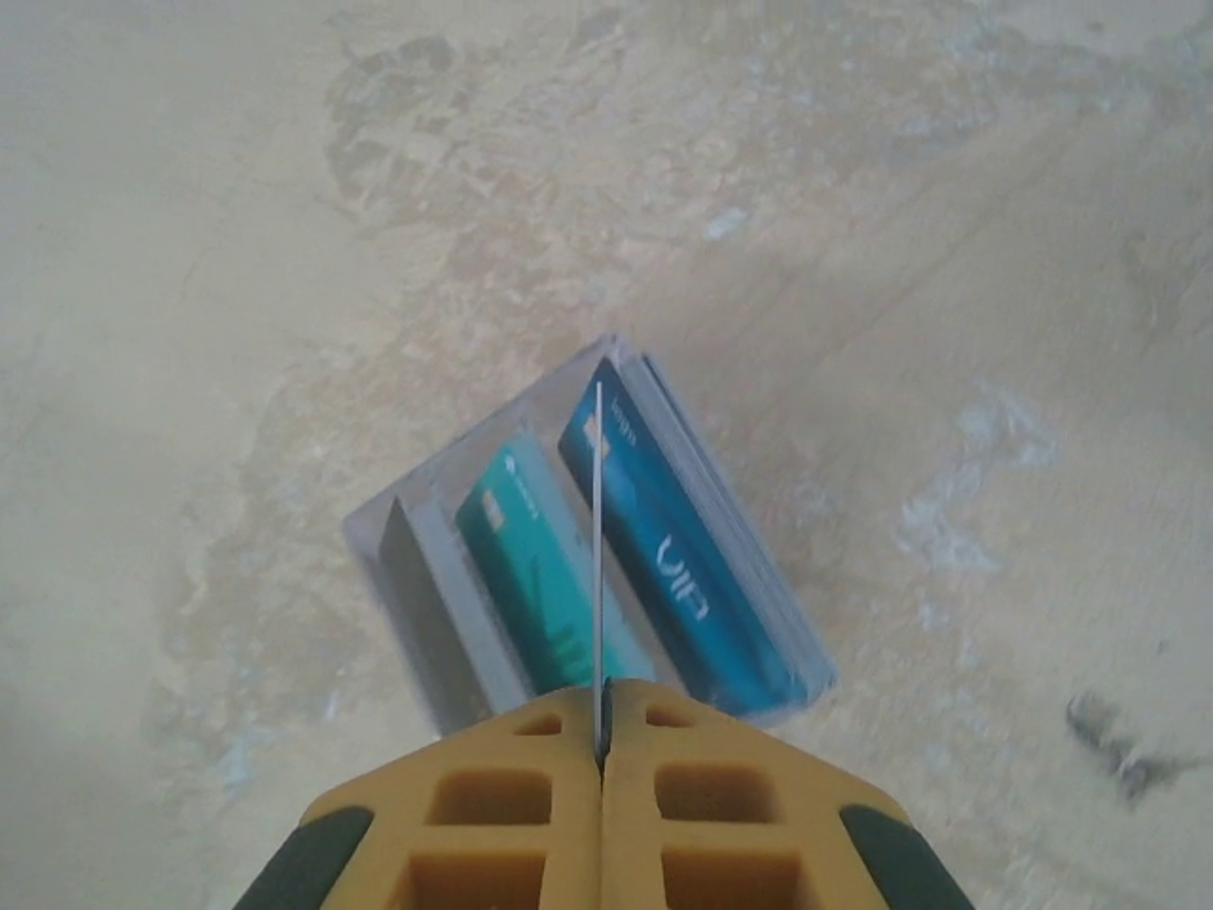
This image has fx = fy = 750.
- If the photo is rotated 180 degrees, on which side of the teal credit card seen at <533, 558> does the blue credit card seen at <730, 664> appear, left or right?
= left
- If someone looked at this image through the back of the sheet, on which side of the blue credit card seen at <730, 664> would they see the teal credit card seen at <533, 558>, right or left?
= right
